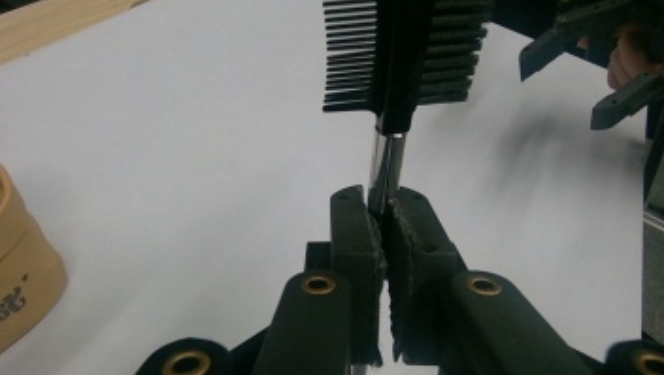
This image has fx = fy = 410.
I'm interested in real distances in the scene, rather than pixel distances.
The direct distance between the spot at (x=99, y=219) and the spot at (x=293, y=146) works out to 5.8 inches.
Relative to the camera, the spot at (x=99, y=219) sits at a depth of 10.2 inches.
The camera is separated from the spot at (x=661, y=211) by 50.5 inches.
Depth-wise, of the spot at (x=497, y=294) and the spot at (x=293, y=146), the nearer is the spot at (x=497, y=294).
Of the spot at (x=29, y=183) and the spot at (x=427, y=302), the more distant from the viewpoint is the spot at (x=29, y=183).
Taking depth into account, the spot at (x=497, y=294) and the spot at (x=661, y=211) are 62.7 inches apart.
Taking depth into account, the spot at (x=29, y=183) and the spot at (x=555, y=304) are 14.1 inches apart.
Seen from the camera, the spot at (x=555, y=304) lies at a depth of 10.8 inches.
